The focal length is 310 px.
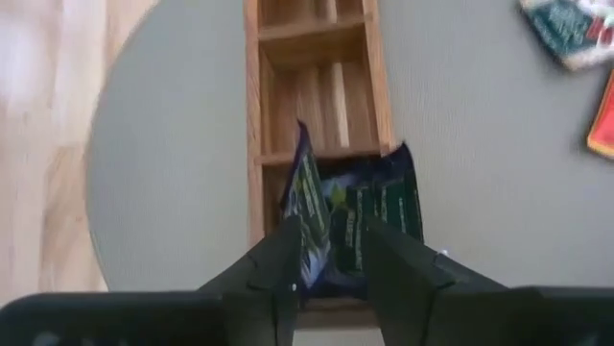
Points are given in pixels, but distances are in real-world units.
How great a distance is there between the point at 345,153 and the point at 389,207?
3.6 cm

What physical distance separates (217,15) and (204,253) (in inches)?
7.31

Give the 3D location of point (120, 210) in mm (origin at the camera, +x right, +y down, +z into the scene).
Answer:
(-135, 26, 227)

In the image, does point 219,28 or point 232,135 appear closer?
point 232,135

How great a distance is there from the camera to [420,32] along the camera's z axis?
0.221 meters

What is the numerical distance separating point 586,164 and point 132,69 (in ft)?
1.075

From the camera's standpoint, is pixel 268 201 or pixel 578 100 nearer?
pixel 268 201

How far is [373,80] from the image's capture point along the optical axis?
17.0 centimetres

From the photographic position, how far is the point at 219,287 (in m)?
0.058

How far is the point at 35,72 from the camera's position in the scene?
10.53 inches

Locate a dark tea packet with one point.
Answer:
(360, 216)

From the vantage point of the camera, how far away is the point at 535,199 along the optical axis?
0.612 feet

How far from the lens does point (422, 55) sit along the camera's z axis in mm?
217

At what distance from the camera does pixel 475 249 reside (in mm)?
186

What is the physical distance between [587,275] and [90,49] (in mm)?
391

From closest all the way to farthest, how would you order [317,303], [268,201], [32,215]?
1. [317,303]
2. [268,201]
3. [32,215]

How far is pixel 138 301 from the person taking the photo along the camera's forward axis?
1.34 inches

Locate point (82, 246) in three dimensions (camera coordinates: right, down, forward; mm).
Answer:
(-163, 53, 226)
